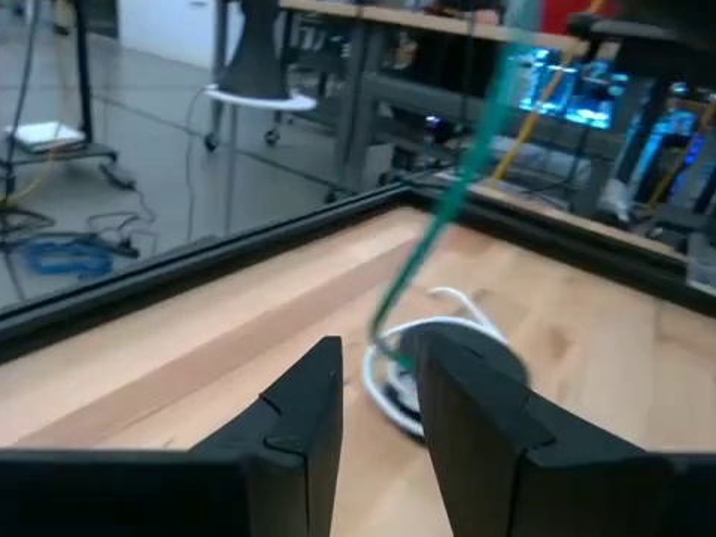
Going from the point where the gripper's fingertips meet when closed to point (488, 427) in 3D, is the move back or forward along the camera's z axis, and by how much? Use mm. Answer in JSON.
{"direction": "back", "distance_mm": 42}

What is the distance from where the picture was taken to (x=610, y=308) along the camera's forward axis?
0.41 metres

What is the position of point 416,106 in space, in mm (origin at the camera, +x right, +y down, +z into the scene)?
(263, -731, 2204)

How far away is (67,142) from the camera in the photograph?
2.34 meters

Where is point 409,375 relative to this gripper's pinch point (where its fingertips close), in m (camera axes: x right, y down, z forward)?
(0.021, 0.032, 0.130)

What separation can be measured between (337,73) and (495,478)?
129.67 inches

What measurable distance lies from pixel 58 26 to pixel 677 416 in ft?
8.55

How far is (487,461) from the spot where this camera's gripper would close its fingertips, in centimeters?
4.3

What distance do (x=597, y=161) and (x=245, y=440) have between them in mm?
2114

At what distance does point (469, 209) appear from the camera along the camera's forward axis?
52.8 cm

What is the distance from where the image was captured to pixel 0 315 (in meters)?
0.23

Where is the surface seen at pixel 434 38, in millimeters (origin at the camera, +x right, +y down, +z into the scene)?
(351, -1063, 2251)

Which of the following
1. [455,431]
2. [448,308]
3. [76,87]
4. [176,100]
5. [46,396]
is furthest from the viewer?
[176,100]

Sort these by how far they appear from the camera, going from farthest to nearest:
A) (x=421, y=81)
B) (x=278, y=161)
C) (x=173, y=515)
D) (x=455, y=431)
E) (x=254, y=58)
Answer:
(x=278, y=161), (x=421, y=81), (x=254, y=58), (x=455, y=431), (x=173, y=515)

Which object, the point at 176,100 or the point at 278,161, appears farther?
the point at 176,100

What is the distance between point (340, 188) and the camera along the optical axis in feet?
8.81

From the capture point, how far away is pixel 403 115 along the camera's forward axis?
251.3 centimetres

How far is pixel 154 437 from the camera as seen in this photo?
0.687 ft

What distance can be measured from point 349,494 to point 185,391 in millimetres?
96

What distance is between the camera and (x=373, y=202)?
0.49 metres

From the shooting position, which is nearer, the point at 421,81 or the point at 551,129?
the point at 551,129

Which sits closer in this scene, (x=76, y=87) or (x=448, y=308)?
(x=448, y=308)

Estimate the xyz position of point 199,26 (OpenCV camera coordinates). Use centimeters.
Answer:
(-155.2, -236.2, 462.2)

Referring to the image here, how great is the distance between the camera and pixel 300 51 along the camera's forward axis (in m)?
3.31

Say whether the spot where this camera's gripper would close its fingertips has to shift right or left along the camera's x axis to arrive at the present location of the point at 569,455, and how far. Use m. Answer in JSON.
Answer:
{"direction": "right", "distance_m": 0.020}

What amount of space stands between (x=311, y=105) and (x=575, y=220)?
131.7 centimetres

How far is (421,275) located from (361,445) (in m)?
0.20
